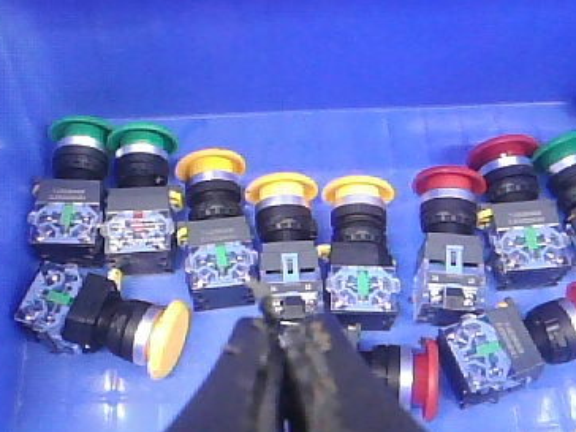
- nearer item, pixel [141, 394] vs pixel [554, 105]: pixel [141, 394]
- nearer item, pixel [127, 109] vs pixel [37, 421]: pixel [37, 421]
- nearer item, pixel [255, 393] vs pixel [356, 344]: pixel [255, 393]
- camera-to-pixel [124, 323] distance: 36cm
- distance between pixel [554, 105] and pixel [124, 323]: 28cm
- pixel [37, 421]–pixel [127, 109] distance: 18cm
